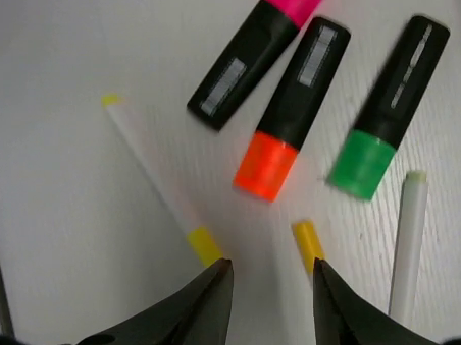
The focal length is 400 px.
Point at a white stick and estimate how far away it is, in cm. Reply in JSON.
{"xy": [408, 241], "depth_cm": 23.0}
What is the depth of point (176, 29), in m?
0.23
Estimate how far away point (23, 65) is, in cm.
23.3
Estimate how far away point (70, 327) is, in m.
0.24
